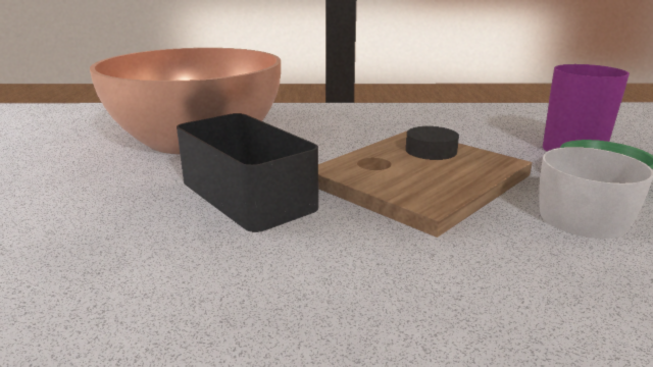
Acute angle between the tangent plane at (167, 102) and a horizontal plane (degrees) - 81 deg
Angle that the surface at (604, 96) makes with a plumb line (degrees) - 2 deg
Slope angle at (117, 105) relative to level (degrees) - 75 deg
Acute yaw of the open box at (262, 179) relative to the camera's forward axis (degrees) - 39 deg
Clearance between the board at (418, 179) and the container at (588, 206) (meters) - 0.03m
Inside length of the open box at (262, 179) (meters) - 0.11m
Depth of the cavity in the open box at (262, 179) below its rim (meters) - 0.05m
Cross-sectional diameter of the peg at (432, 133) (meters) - 0.05m
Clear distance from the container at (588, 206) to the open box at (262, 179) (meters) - 0.15m
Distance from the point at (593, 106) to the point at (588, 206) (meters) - 0.16m
